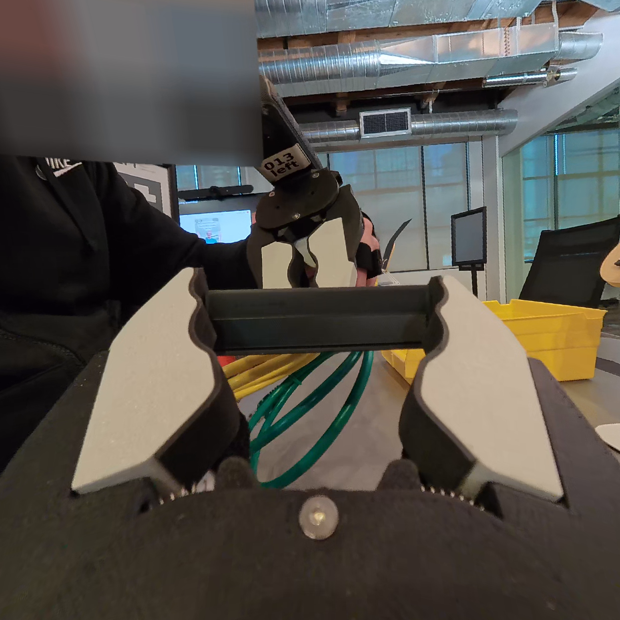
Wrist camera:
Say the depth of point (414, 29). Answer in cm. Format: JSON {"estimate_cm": 312}
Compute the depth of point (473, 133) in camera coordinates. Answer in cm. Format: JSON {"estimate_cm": 428}
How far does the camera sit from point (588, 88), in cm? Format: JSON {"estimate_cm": 303}
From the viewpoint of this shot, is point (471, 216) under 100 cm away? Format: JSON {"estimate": false}
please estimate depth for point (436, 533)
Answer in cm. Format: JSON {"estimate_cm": 5}
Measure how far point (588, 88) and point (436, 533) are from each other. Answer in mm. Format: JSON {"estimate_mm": 4649}
